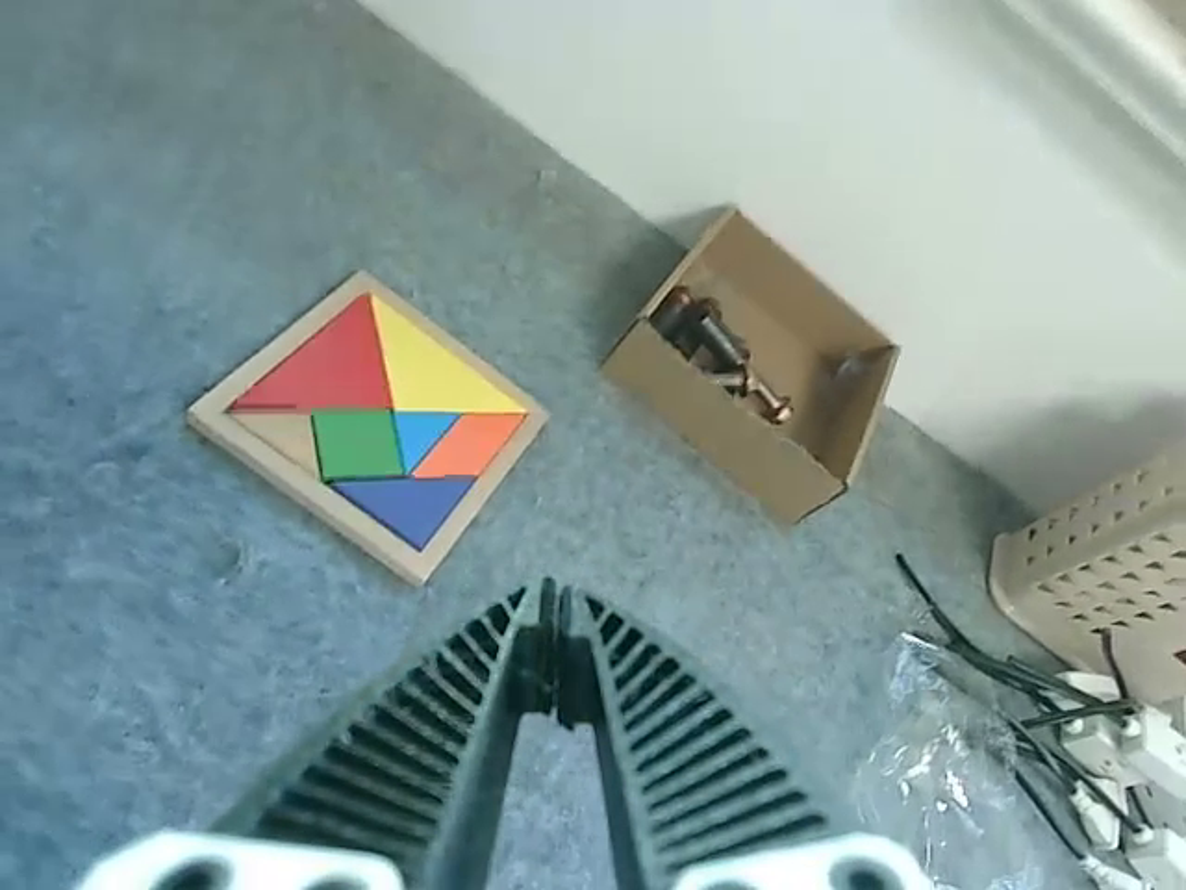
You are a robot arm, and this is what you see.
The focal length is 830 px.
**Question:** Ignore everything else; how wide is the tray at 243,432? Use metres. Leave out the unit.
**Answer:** 0.121

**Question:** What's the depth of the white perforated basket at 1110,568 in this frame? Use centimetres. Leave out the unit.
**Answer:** 50.2

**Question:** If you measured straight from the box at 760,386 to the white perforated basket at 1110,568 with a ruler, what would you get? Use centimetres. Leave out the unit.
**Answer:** 23.4

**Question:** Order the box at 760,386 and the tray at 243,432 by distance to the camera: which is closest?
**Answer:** tray

